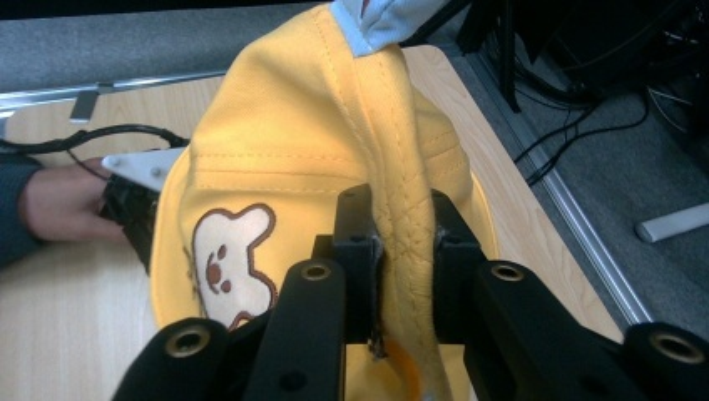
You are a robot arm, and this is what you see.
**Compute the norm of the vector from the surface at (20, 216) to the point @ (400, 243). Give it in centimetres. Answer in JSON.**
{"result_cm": 36.2}

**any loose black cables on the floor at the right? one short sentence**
Yes, there are black cables lying on the floor at the right.

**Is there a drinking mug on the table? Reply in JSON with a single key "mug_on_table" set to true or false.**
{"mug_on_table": false}

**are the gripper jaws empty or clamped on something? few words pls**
clamped on yellow fabric

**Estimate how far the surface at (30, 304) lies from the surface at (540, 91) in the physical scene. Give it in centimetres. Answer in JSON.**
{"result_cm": 164.5}

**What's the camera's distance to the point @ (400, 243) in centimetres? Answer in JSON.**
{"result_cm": 8.2}

